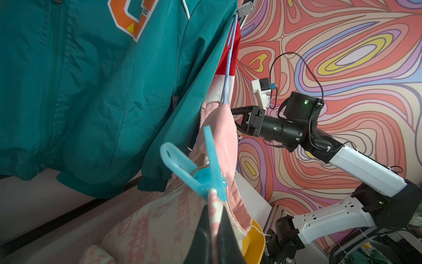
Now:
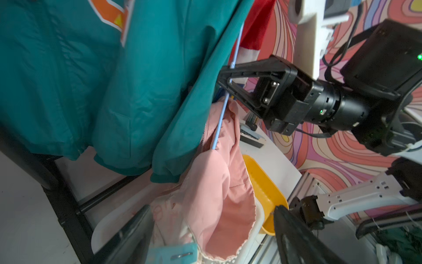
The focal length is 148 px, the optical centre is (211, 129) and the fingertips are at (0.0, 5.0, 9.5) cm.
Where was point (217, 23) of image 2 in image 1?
[207, 37]
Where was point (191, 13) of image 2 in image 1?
[188, 29]
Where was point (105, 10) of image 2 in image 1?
[121, 18]
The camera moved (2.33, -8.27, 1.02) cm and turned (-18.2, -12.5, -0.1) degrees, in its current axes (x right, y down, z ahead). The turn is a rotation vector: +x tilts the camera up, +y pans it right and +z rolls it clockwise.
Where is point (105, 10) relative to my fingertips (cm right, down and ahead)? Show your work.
In image 1: (121, 18)
Lens distortion: small
With the camera's turn undone = (121, 18) rotated by (18.2, 12.5, 0.1) degrees = (138, -59)
Disparity in y = -59 - 10 = -69 px
Pixels from centre = -59 - 129 = -188 px
Depth = (focal length * move down - pixels from centre * move ahead) / disparity = (148 * (-8.27) - (-188) * 1.02) / (-69) = (-1223.96 - (-191.76)) / (-69) = -1032.2 / (-69) = 15.0 cm
Right of the camera: about -10.8 cm
Down from the camera: about -11.4 cm
Offset = (right, down, depth) - fingertips = (-10.8, -11.4, 15.0) - (0.0, 5.0, 9.5) = (-10.8, -16.4, 5.5) cm
Would the fingertips close on that exact spot? no
